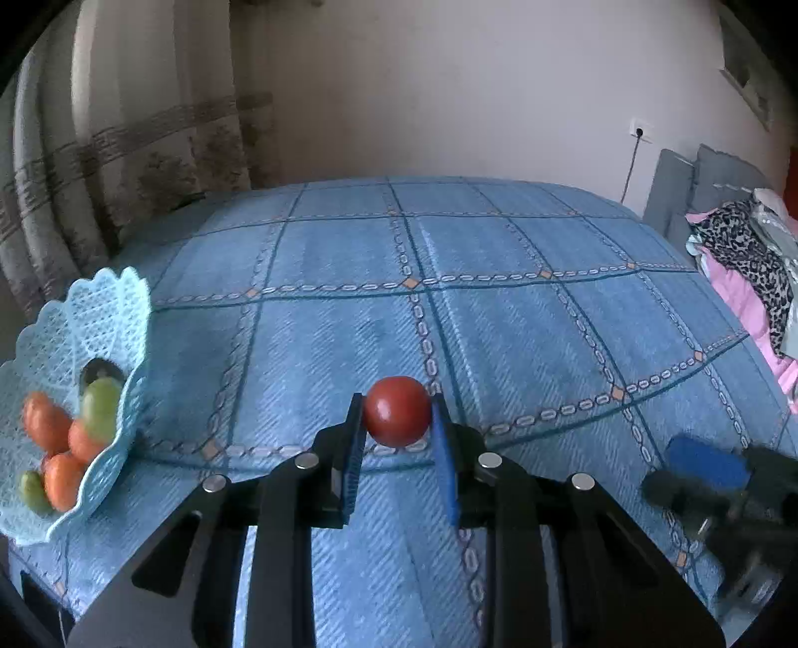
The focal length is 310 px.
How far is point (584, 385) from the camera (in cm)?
17.2
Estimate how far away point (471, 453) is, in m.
0.086
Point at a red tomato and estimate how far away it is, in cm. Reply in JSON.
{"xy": [397, 412], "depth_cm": 10.7}
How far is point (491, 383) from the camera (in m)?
0.175
